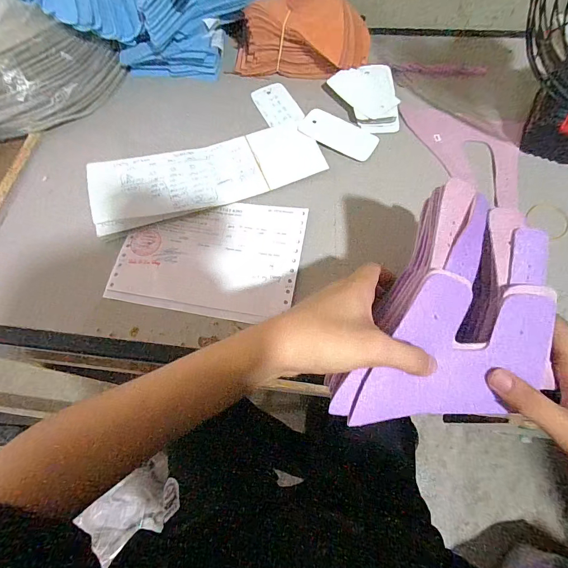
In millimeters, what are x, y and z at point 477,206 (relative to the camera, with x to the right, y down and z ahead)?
(147, -59, 253)

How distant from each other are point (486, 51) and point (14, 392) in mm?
853

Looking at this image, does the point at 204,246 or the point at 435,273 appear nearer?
the point at 435,273

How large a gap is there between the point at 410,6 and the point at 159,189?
511 millimetres

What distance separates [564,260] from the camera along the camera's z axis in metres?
0.37

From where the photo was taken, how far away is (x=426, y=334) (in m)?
0.25

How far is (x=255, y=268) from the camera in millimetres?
379

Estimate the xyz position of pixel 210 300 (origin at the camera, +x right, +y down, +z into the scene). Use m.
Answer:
(-0.081, 0.018, 0.368)

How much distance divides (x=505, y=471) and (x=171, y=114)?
3.989 ft

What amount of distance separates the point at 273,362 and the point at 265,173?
28.4 centimetres

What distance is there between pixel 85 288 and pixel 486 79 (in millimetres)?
606

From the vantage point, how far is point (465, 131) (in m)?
0.44

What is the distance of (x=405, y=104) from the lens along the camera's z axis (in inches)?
18.34

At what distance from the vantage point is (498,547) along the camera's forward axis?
910 mm

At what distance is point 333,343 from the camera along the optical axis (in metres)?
0.22

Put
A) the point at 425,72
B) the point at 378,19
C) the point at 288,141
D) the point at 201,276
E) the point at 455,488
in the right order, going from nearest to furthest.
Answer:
1. the point at 201,276
2. the point at 288,141
3. the point at 425,72
4. the point at 378,19
5. the point at 455,488

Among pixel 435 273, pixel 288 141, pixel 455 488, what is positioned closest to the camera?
pixel 435 273

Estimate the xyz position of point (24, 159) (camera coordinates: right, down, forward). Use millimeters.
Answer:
(-357, -171, 460)

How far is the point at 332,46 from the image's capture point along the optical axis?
1.475 ft

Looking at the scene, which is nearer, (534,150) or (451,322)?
(451,322)

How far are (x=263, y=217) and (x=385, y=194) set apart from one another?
0.15 m

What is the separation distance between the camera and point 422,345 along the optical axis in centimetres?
25.1

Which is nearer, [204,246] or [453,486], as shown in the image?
[204,246]
